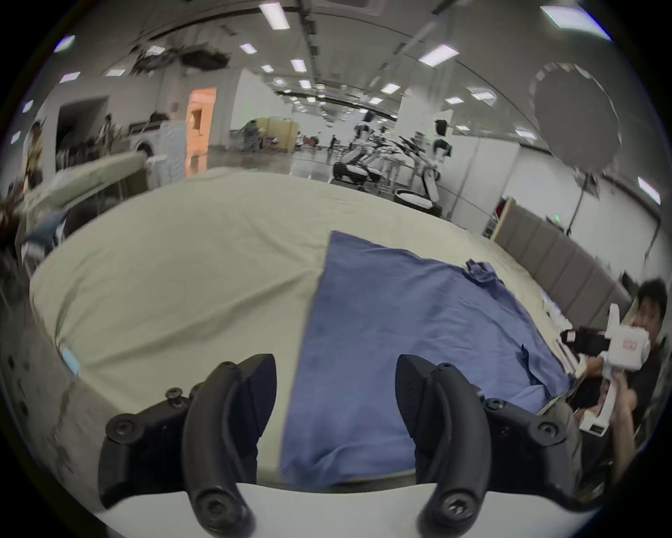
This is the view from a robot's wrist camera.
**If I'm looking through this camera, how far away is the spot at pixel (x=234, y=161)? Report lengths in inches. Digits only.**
164.9

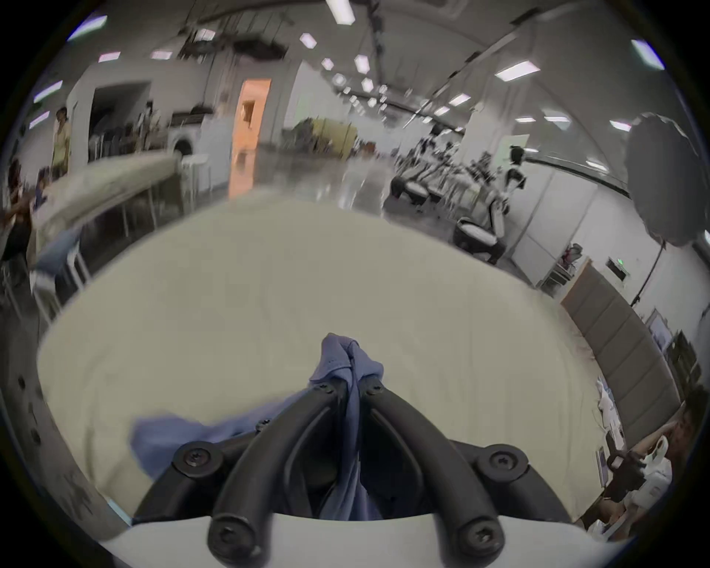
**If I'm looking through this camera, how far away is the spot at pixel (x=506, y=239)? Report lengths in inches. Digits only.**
125.1

